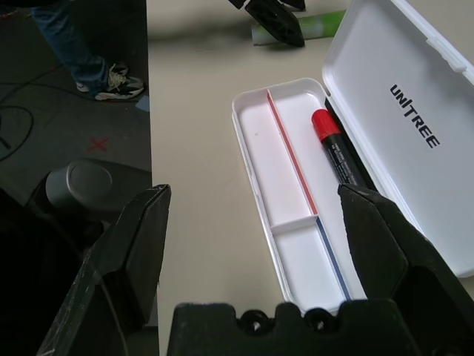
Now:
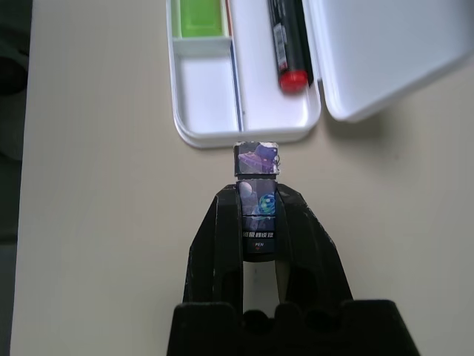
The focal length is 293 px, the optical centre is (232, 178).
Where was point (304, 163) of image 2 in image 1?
hidden
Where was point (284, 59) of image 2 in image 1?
hidden
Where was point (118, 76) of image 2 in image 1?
[226, 262]
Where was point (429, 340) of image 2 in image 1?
out of view
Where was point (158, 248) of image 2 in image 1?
out of view
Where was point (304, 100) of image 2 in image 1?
hidden
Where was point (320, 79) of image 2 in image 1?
hidden
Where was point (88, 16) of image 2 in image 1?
[195, 215]
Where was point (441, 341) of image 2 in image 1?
out of view
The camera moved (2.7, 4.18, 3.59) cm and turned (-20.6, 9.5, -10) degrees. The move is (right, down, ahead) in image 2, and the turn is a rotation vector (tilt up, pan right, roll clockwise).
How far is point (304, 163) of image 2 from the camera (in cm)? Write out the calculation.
Match in image 1: hidden, so can't triangulate
Depth ≈ 18.3 cm
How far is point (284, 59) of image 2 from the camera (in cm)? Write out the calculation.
Match in image 1: hidden, so can't triangulate
Depth ≈ 17.6 cm
